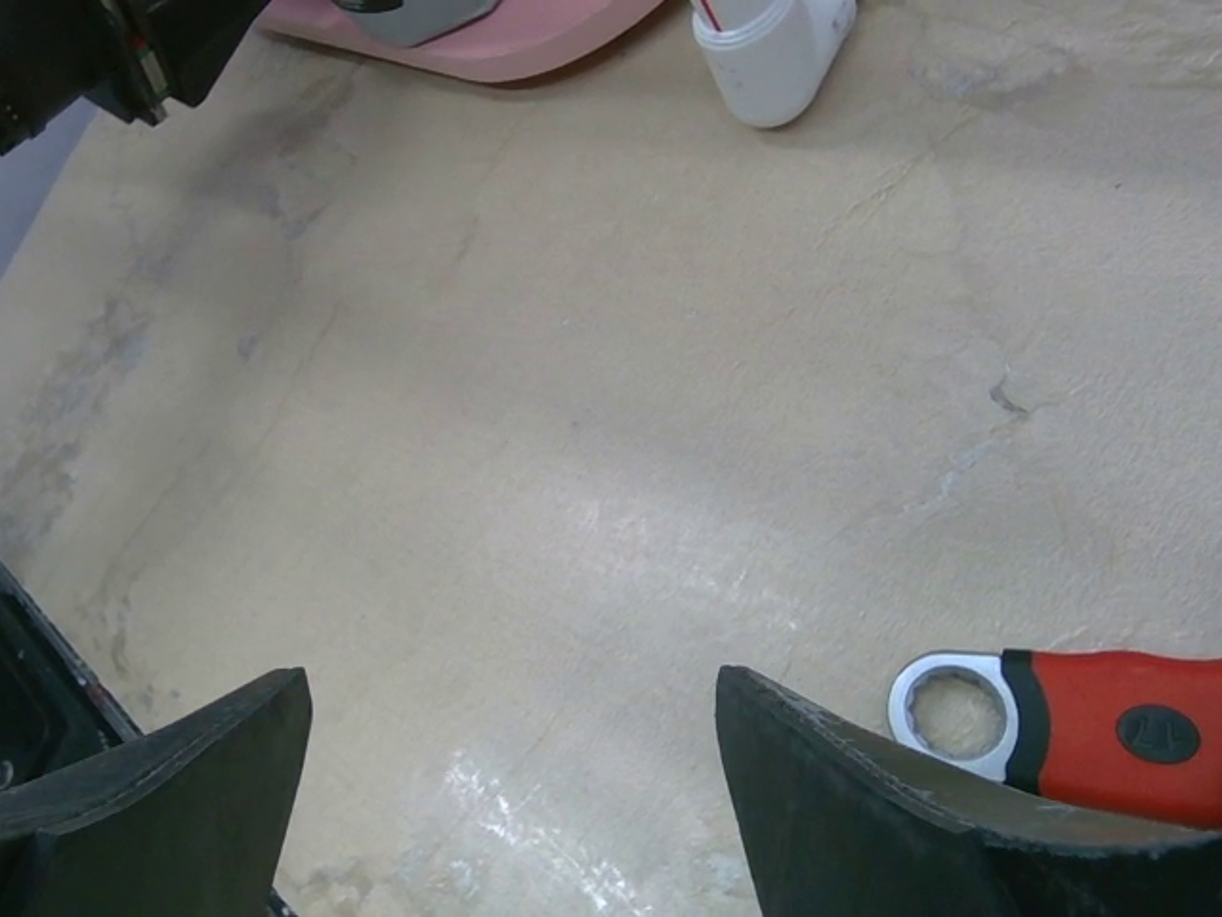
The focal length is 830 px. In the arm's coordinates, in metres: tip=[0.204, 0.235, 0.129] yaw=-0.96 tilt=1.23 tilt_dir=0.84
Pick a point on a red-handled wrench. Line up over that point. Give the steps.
Red-handled wrench: pixel (1131, 725)
Spot straight below the gripper: (733, 738)
Error right in the image ~ 0.094 m
Error up in the image ~ -0.006 m
Image right, in the arm's axes = (cos(yaw), sin(yaw)) = (cos(-0.96), sin(-0.96)) = (0.574, -0.819)
Image up, in the arm's axes = (-sin(yaw), cos(yaw)) = (0.819, 0.574)
Move = error right * image right + error up * image up = 0.094 * (0.574, -0.819) + (-0.006) * (0.819, 0.574) = (0.049, -0.080) m
New position = tip + move = (0.204, 0.235) + (0.049, -0.080) = (0.253, 0.155) m
Length of the move = sqrt(0.049**2 + (-0.080)**2) = 0.094 m
Lined up before moving (within 0.02 m)? 0.094 >= 0.02, so no
